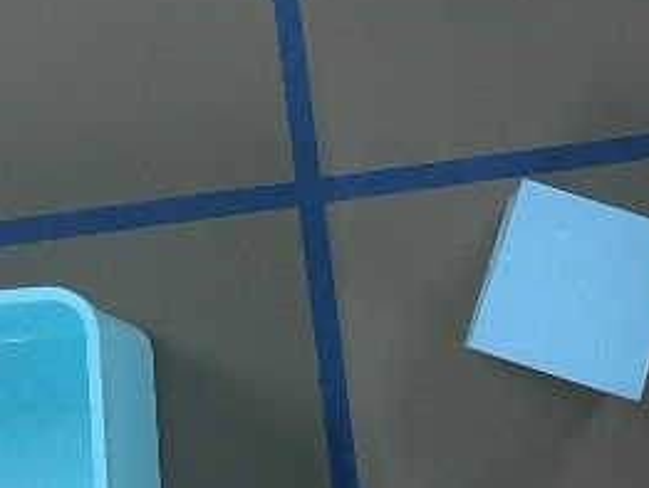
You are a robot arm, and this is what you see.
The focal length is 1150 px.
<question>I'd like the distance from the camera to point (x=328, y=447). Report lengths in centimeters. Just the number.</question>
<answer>44.3</answer>
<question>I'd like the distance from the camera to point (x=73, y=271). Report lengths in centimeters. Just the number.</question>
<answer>45.8</answer>
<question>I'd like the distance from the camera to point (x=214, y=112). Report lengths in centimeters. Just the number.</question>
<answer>45.7</answer>
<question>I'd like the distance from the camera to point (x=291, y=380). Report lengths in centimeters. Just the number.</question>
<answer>44.7</answer>
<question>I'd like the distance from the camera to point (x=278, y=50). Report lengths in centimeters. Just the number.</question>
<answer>45.6</answer>
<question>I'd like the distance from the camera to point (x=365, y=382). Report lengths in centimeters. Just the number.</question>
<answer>44.4</answer>
